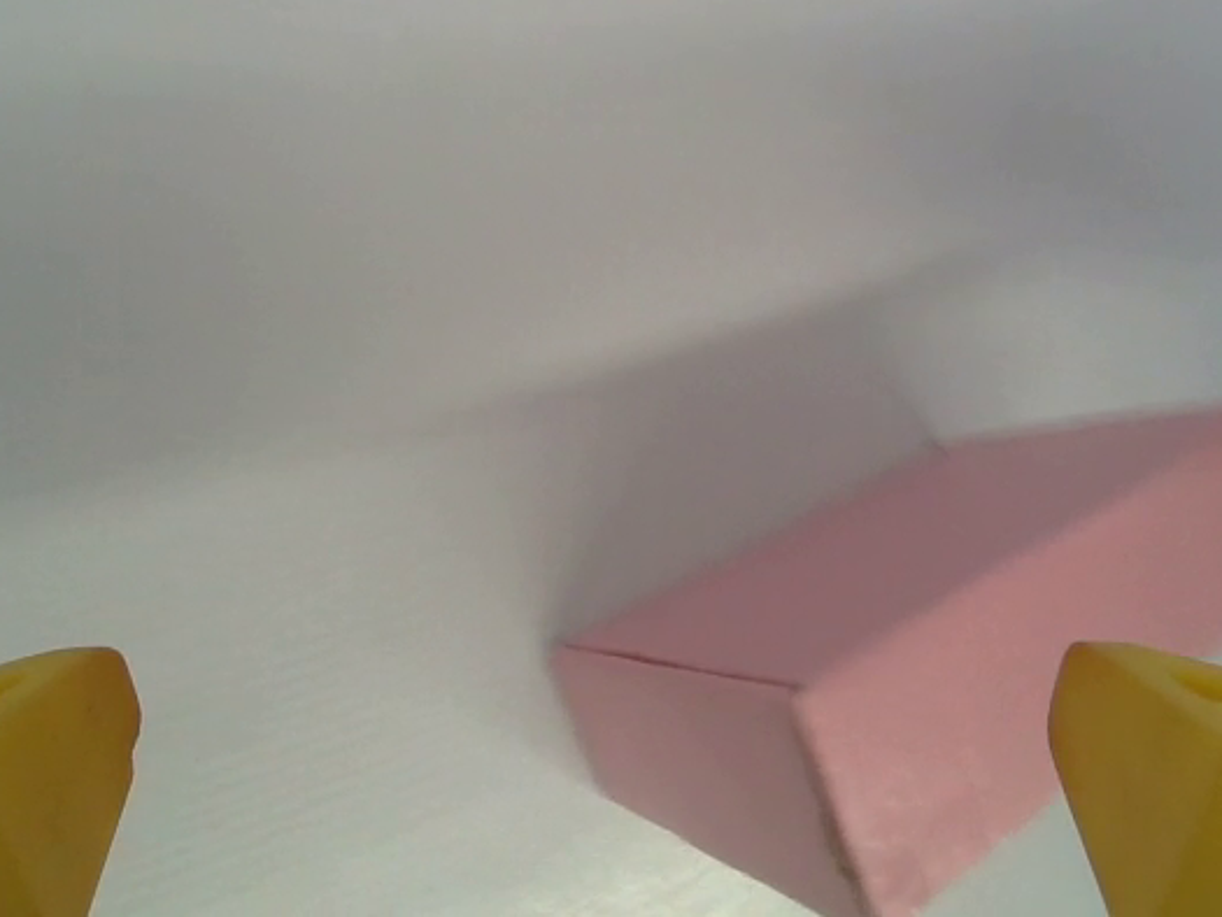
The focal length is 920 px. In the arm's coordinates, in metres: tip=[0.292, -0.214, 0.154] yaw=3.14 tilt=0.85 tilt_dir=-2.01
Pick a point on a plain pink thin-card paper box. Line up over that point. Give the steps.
Plain pink thin-card paper box: at (822, 708)
Spot straight below the gripper: (325, 662)
Gap right in the picture ≈ 0.059 m
Gap up in the picture ≈ -0.005 m
Picture right, in the arm's axes = (cos(yaw), sin(yaw)) = (cos(3.14), sin(3.14)) = (-1.000, 0.002)
Picture up, in the arm's axes = (-sin(yaw), cos(yaw)) = (-0.002, -1.000)
Move = gap right × picture right + gap up × picture up = 0.059 × (-1.000, 0.002) + (-0.005) × (-0.002, -1.000) = (-0.059, 0.005) m
Target = tip + move = (0.292, -0.214) + (-0.059, 0.005) = (0.233, -0.209) m
Distance to move = √((-0.059)² + 0.005²) = 0.059 m
Lined up already (within 0.02 m)? 0.059 ≥ 0.02, so no
